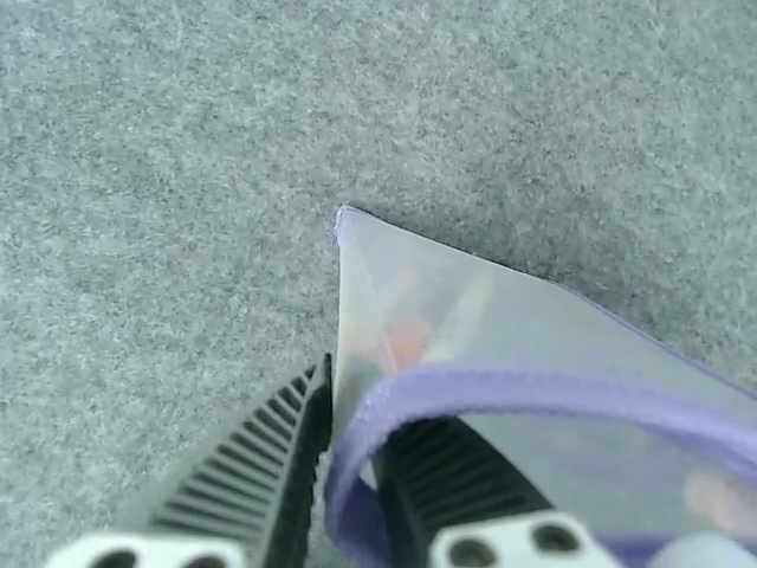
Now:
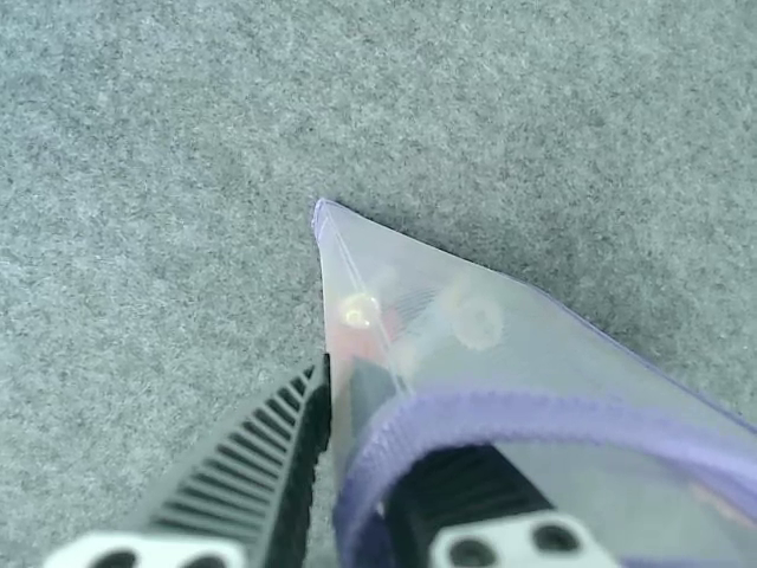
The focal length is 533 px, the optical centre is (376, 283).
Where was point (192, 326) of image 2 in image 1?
[125, 335]
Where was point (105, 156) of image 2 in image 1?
[8, 178]
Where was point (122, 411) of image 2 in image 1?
[69, 431]
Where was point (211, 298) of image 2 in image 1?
[140, 304]
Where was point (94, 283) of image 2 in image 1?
[17, 308]
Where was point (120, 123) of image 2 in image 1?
[17, 142]
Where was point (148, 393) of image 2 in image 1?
[92, 409]
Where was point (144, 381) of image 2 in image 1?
[87, 398]
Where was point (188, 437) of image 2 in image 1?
[141, 447]
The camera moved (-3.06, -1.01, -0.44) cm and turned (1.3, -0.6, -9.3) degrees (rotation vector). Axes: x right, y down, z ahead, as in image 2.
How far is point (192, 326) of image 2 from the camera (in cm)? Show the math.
Same point in image 1: (125, 335)
Lens distortion: small
With the camera's turn undone = (125, 335) rotated by (-1.3, 0.6, 9.3) degrees = (125, 306)
Shift in x = 125 − 192 = -67 px
Pixels from centre = 125 − 376 = -251 px
Depth = (focal length × move right − pixels from centre × move ahead) ÷ shift = (533 × (-3.06) − (-251) × (-0.44)) ÷ (-67) = (-1630.98 − 110.44) ÷ (-67) = -1741.42 ÷ (-67) = 26.0 cm
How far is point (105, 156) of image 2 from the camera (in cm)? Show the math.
Same point in image 1: (8, 178)
Lens distortion: small
With the camera's turn undone = (8, 178) rotated by (-1.3, 0.6, 9.3) degrees = (39, 134)
Shift in x = 39 − 105 = -66 px
Pixels from centre = 39 − 376 = -337 px
Depth = (focal length × move right − pixels from centre × move ahead) ÷ shift = (533 × (-3.06) − (-337) × (-0.44)) ÷ (-66) = (-1630.98 − 148.28) ÷ (-66) = -1779.26 ÷ (-66) = 27.0 cm
